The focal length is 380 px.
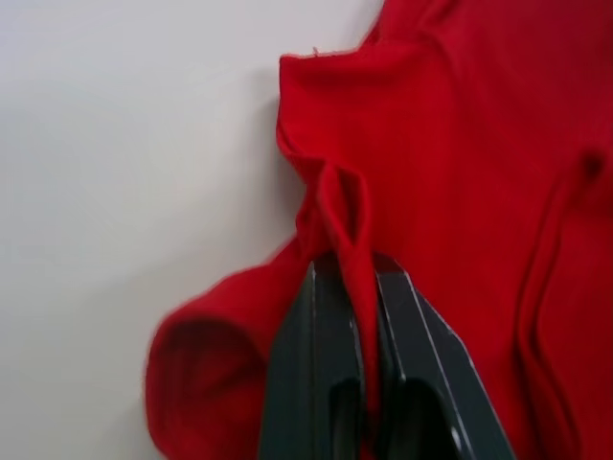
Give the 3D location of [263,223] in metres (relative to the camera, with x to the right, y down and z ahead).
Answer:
(-0.013, -0.002, 0.113)

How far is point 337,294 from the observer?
65 millimetres

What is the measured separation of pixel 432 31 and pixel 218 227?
0.360 feet

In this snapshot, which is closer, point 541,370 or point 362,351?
point 362,351

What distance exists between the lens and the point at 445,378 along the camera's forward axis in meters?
0.056

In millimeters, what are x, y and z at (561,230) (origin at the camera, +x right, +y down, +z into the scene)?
(79, 0, 116)

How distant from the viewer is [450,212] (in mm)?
109

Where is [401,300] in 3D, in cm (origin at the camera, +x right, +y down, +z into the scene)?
(1.6, 1.2, 6.5)

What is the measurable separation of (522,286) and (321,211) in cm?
6.3

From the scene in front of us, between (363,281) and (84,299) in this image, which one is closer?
(363,281)

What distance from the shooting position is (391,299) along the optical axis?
0.212 feet

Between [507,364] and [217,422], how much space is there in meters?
0.070

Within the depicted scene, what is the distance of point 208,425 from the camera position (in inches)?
3.06

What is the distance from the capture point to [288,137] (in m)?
0.115

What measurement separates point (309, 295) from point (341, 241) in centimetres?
1.4

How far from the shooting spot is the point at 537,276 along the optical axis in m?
0.106

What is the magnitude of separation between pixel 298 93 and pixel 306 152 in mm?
26

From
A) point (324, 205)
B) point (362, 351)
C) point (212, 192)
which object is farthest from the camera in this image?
point (212, 192)

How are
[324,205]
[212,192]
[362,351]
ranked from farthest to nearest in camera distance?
[212,192], [324,205], [362,351]

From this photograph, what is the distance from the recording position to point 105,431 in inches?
3.16

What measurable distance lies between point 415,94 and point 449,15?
0.146 ft

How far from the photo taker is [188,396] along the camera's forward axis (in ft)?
0.262

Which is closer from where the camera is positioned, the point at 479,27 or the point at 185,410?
the point at 185,410
